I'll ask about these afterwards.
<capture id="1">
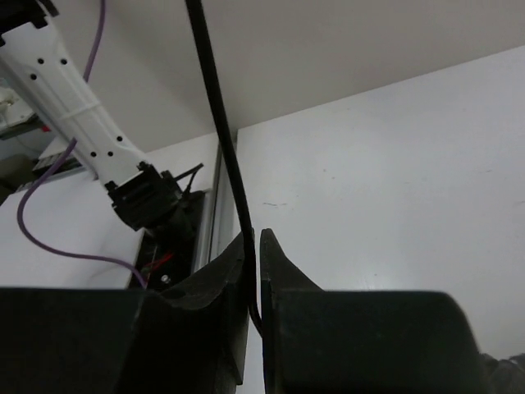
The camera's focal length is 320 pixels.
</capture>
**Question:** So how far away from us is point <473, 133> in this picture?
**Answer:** 496 mm

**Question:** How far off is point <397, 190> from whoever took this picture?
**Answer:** 463 mm

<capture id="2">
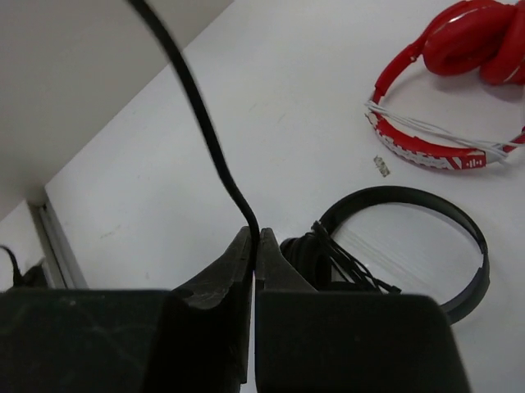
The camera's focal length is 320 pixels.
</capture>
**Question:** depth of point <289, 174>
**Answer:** 424 mm

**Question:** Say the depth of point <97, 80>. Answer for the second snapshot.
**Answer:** 625 mm

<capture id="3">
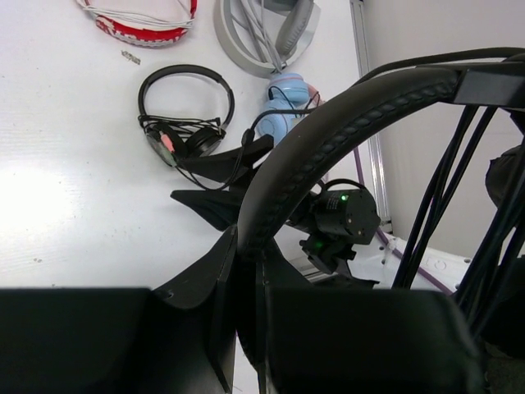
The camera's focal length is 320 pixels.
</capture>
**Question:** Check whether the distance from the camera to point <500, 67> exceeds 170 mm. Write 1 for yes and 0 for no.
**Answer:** 0

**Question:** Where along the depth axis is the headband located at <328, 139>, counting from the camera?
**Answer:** 93 mm

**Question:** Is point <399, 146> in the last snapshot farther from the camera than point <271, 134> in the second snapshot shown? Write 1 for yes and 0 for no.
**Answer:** 1

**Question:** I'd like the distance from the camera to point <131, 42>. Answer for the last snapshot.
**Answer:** 510 mm

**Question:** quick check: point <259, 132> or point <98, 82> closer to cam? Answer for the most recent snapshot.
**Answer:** point <98, 82>

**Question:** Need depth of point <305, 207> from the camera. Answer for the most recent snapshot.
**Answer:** 412 mm

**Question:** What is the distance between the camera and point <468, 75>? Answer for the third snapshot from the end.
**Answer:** 606 mm

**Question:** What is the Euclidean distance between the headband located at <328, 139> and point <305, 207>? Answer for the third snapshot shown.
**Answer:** 322 mm

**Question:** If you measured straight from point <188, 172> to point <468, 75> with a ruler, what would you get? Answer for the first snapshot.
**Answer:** 564 mm

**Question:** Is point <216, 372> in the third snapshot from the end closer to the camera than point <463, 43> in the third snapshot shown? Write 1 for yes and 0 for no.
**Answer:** 1

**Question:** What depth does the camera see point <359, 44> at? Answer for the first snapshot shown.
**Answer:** 609 mm

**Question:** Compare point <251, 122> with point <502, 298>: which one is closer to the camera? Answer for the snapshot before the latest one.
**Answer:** point <502, 298>

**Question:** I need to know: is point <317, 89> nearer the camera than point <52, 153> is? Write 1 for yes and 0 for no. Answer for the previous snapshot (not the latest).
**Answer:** 1

